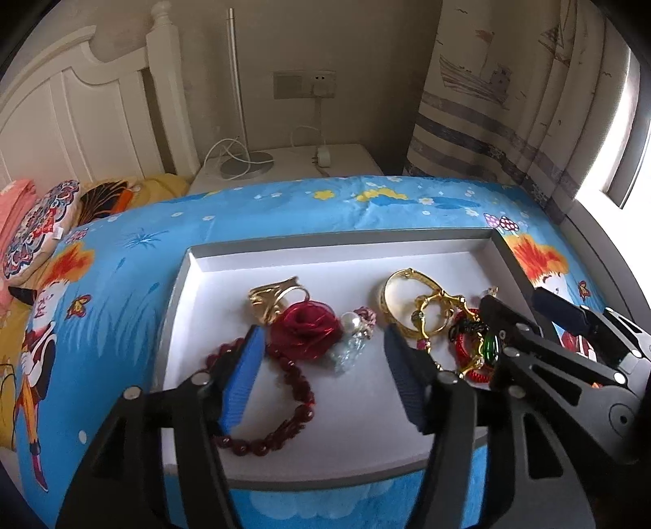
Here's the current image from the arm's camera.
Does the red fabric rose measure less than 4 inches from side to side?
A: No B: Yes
B: Yes
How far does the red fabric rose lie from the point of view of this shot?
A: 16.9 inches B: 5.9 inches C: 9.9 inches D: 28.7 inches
B: 5.9 inches
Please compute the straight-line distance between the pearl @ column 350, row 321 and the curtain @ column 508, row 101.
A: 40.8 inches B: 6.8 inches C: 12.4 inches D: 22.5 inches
D: 22.5 inches
